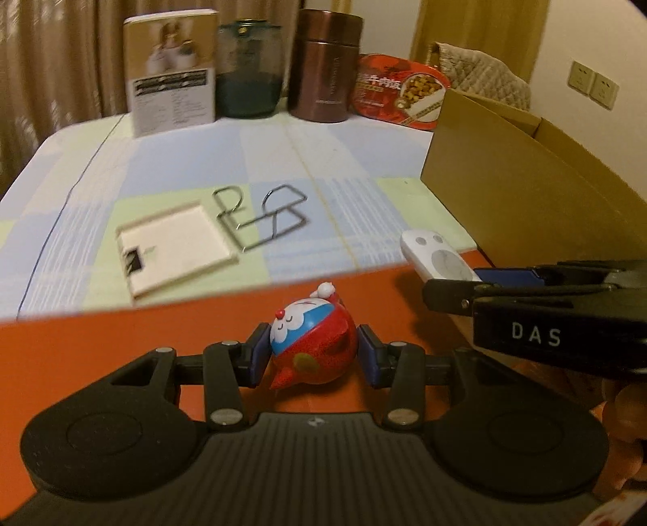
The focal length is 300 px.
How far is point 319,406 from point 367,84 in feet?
1.72

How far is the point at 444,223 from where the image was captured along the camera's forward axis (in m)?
0.31

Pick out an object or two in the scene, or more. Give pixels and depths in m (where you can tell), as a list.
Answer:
- remote (435, 255): 0.188 m
- brown canister (324, 69): 0.408 m
- checked cloth (283, 162): 0.351 m
- dark glass jar (247, 73)
- red food pack (396, 93): 0.487 m
- printed carton (170, 69): 0.327 m

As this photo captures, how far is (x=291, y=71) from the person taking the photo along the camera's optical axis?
1.418 feet

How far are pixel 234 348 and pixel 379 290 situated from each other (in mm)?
148

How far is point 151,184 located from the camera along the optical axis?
290mm

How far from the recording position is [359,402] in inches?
6.44

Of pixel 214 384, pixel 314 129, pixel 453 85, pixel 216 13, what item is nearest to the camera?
pixel 214 384

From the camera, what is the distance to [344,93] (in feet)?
1.47

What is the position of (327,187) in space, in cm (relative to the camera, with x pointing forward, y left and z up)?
(32.3, -1.3, 7.6)

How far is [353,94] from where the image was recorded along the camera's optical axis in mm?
498

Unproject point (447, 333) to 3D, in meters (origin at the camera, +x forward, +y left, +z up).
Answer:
(0.206, -0.099, -0.057)

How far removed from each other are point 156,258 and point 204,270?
0.04 meters

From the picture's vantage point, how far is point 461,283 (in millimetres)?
139

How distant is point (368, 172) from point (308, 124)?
0.532 feet

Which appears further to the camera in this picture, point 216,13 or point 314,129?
point 314,129

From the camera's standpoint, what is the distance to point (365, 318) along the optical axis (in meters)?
0.21

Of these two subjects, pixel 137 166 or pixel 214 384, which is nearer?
pixel 214 384
